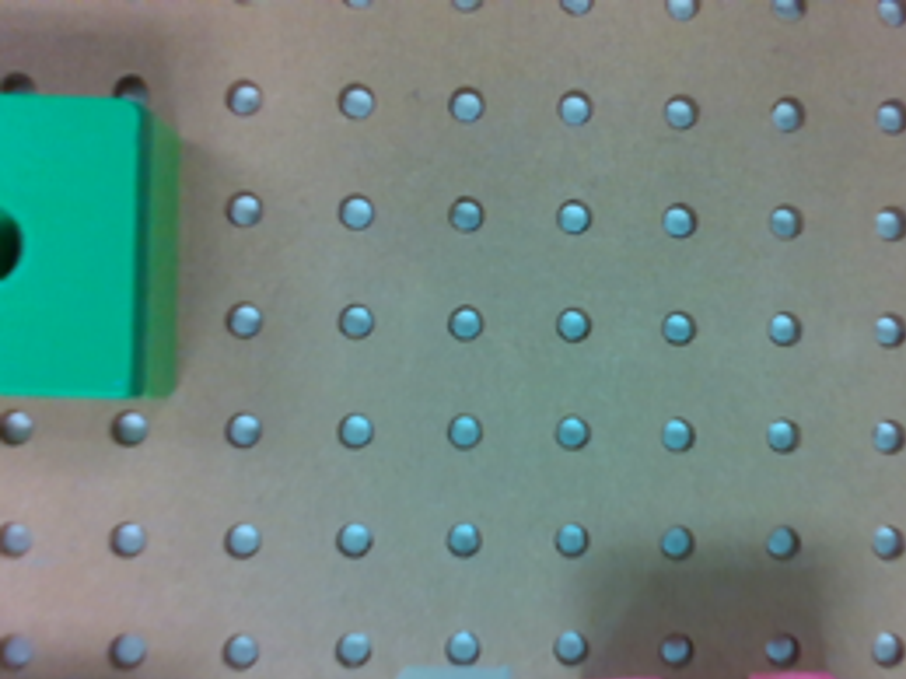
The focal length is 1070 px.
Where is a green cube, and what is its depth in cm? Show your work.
Pixel: (92, 166)
Endpoints: (89, 99), (89, 397)
Span in the image = 397 - 99 = 298 px
True span ~ 5.9 cm
Distance from the camera = focal length * true span / span in the image = 1070 * 5.9 / 298 = 21.2 cm
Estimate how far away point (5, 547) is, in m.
0.244
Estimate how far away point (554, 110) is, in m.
0.251
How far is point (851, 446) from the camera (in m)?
0.256
